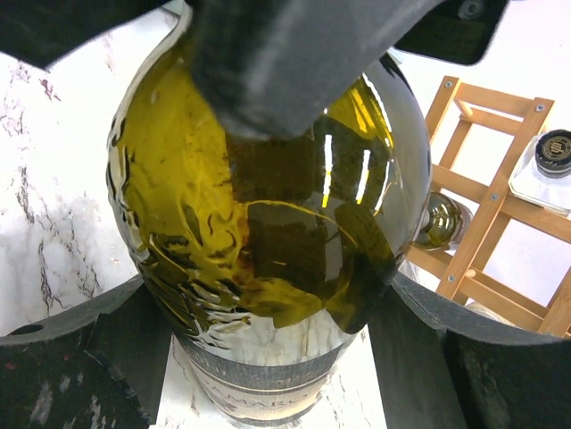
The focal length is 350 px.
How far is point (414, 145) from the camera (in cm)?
6.8
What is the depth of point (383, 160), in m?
0.064
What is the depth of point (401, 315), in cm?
9.5
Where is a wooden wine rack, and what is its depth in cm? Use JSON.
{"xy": [460, 274], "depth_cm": 40.5}
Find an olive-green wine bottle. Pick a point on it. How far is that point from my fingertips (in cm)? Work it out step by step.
Where the fingertips would meet: pixel (274, 263), depth ~ 14.9 cm
Olive-green wine bottle: pixel (447, 218), depth ~ 41.7 cm
Forward = object depth - fingertip depth = 41.7 - 14.9 = 26.8 cm
Right of the fingertips ~ 19.7 cm
Down from the fingertips ~ -1.8 cm
Total distance = sqrt(forward**2 + right**2 + down**2) = sqrt(26.8**2 + 19.7**2 + (-1.8)**2) = 33.3 cm
